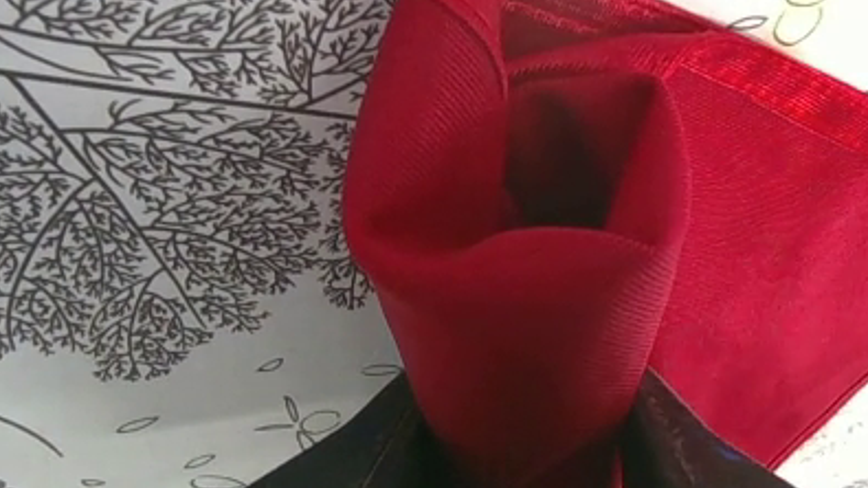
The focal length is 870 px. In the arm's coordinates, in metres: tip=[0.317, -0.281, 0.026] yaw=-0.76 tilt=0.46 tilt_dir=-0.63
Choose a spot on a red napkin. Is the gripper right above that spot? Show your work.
Red napkin: at (598, 187)
Where the gripper would land: (533, 378)
Error right in the image ≈ 0.010 m
Error up in the image ≈ 0.041 m
Image right, in the arm's axes = (cos(yaw), sin(yaw)) = (cos(-0.76), sin(-0.76)) = (0.725, -0.689)
Image up, in the arm's axes = (-sin(yaw), cos(yaw)) = (0.689, 0.725)
Move = error right × image right + error up × image up = 0.010 × (0.725, -0.689) + 0.041 × (0.689, 0.725) = (0.035, 0.023) m
Goal = tip + move = (0.317, -0.281) + (0.035, 0.023) = (0.352, -0.258) m
Distance to move = √(0.035² + 0.023²) = 0.042 m
Lined up (within 0.02 m)? 0.042 ≥ 0.02, so no
